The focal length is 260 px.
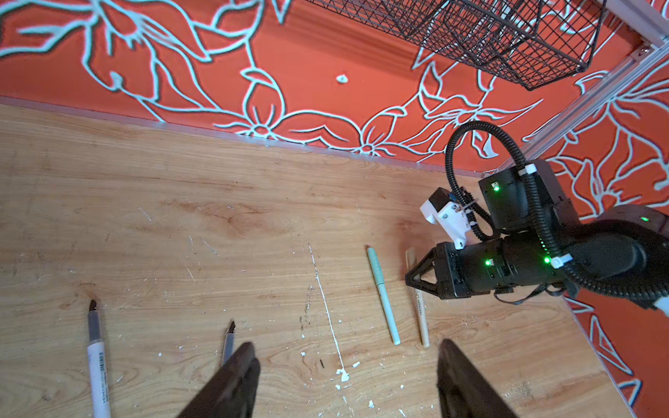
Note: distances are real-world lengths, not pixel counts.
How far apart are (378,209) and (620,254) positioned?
338mm

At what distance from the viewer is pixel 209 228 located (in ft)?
1.216

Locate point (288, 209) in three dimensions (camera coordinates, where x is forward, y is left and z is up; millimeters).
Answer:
(434, 74, 1)

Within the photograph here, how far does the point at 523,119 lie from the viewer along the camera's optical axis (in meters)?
0.621

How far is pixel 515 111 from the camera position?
59.6cm

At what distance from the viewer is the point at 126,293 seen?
299mm

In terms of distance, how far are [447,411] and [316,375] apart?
10.79 inches

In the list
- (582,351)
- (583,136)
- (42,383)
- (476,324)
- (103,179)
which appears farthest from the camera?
(583,136)

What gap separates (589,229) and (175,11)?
1.703 feet

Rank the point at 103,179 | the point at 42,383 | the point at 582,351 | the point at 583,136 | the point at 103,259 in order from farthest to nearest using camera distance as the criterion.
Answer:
the point at 583,136 > the point at 582,351 > the point at 103,179 > the point at 103,259 > the point at 42,383

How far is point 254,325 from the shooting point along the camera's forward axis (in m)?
0.325

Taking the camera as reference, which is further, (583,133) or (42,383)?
(583,133)

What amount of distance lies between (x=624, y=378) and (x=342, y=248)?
661 mm

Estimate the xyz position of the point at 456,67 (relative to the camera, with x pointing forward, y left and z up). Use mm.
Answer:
(474, -227, 245)

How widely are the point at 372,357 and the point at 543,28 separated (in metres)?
0.573

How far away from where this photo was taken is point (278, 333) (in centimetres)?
33.1

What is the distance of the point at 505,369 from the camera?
1.374 feet

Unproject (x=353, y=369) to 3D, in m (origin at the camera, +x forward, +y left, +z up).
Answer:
(0.339, -0.025, -0.191)

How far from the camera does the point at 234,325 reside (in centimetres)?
31.4

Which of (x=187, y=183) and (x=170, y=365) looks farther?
(x=187, y=183)

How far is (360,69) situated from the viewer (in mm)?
448

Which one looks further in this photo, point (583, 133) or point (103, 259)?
point (583, 133)

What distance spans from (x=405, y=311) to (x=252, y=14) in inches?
18.01
